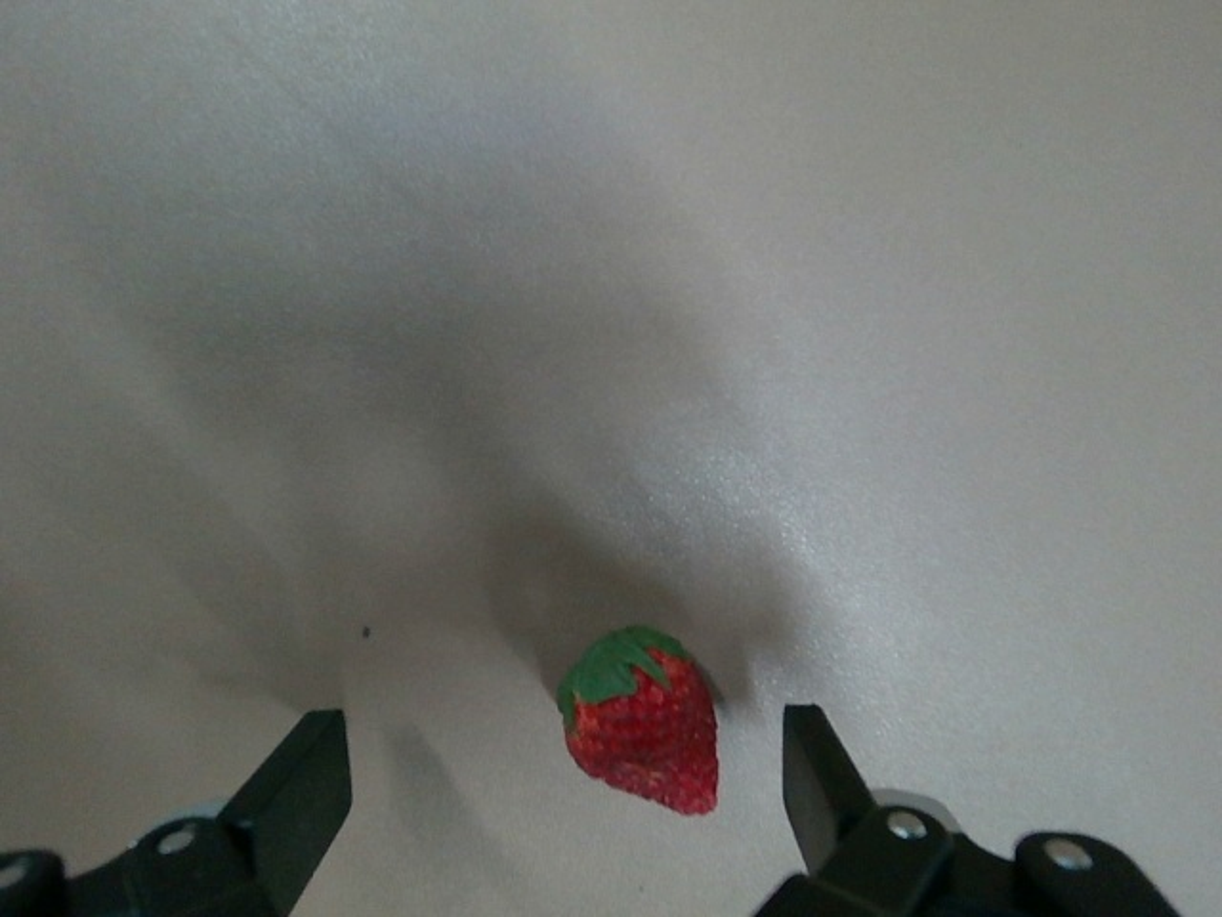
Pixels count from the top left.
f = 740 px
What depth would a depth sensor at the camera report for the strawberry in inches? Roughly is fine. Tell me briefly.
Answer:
In camera coordinates, the strawberry has a depth of 6 in.
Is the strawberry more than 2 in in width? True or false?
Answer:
False.
